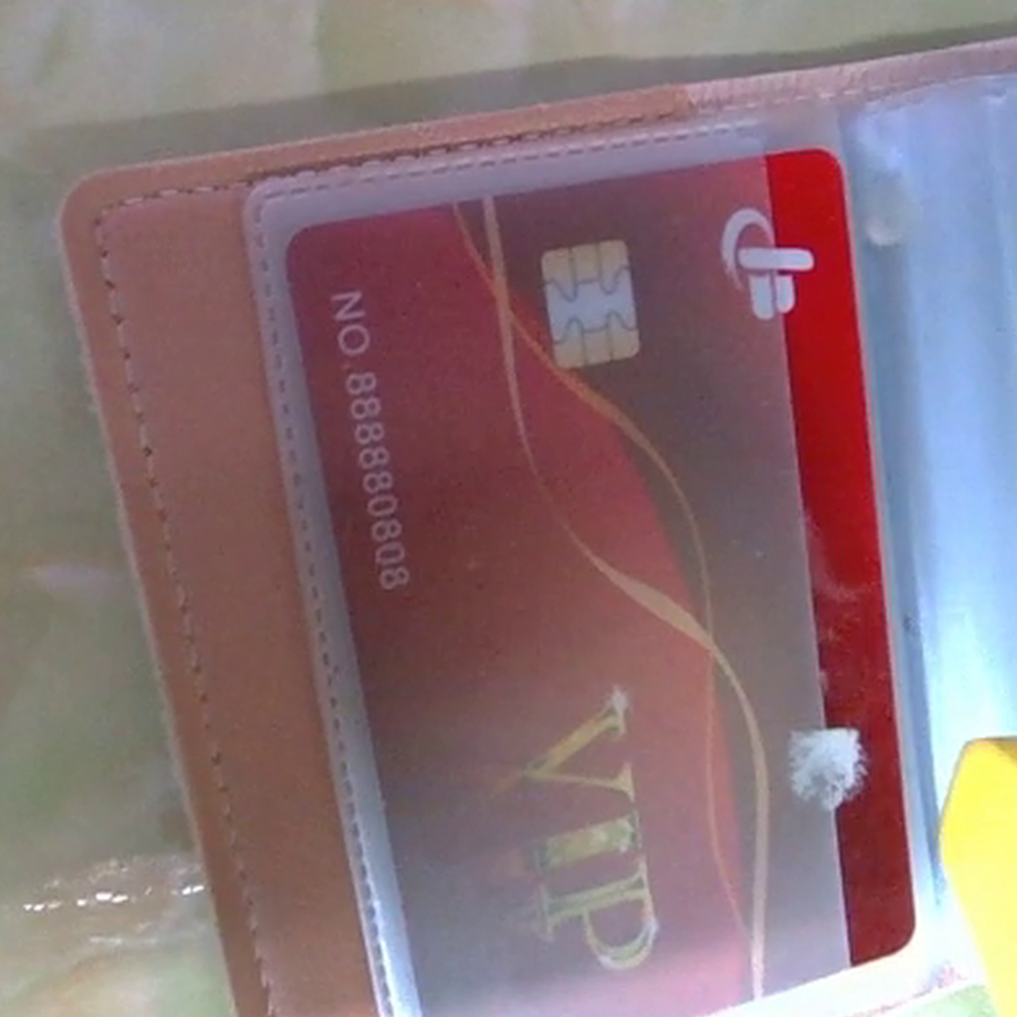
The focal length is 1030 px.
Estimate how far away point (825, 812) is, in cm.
10.6
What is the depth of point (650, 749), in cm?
10.1
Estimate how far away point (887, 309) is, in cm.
10.4
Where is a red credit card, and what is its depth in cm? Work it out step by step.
Pixel: (588, 470)
Edge pixels: (342, 627), (879, 576)
Size in pixels = sqrt((879 - 342)^2 + (627 - 576)^2) = 539 px
True size ≈ 5.5 cm
Depth = focal length * true size / size in pixels = 1030 * 5.5 / 539 = 10.5 cm
